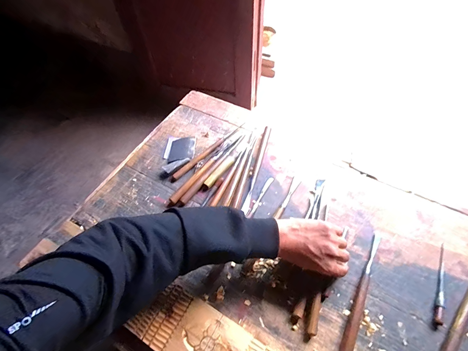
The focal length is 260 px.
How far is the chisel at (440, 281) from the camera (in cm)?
47.2
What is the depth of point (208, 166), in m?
0.622
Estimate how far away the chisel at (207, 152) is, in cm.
66.4
